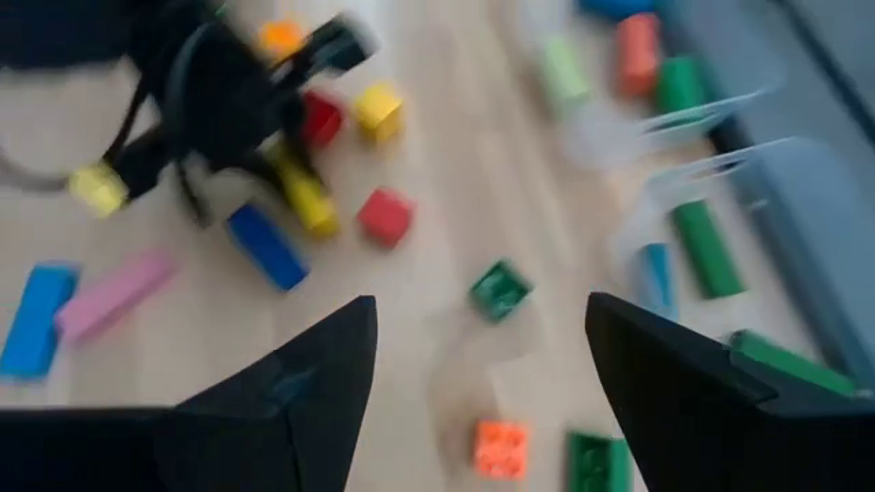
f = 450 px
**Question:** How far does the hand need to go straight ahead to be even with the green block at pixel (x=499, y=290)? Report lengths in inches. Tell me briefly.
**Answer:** 7.4 inches along the approach axis.

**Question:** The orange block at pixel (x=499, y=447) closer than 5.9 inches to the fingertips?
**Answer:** no

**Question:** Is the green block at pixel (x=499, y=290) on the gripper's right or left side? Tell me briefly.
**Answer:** The green block at pixel (x=499, y=290)? right.

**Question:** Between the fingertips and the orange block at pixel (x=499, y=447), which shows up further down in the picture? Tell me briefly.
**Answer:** The orange block at pixel (x=499, y=447) is further down in the picture.

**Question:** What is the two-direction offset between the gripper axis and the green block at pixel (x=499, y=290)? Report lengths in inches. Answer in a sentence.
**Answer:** You'd move 1.4 inches right and 3.3 inches down.

